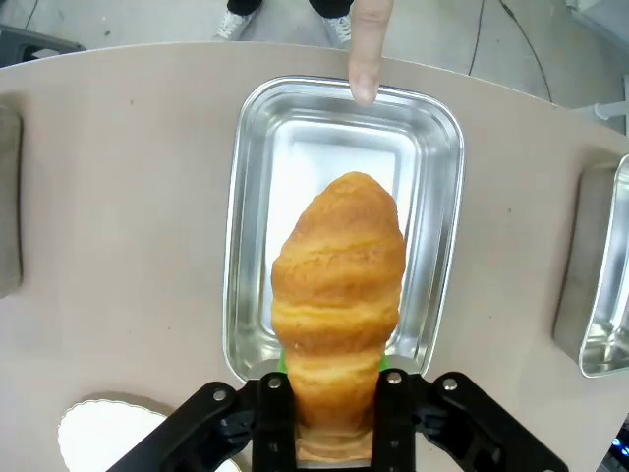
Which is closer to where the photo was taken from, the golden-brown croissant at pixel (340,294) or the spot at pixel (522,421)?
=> the golden-brown croissant at pixel (340,294)
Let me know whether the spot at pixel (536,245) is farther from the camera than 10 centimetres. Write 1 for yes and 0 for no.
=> 1
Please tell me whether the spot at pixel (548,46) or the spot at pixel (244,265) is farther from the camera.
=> the spot at pixel (548,46)
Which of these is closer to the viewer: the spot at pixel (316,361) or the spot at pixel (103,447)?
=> the spot at pixel (316,361)
